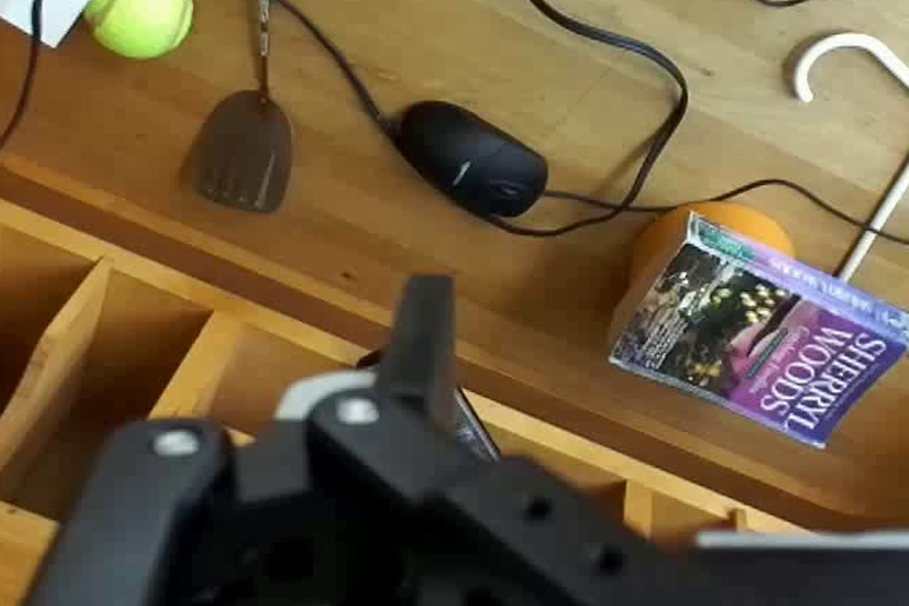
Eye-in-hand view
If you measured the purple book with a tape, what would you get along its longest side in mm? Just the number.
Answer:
175
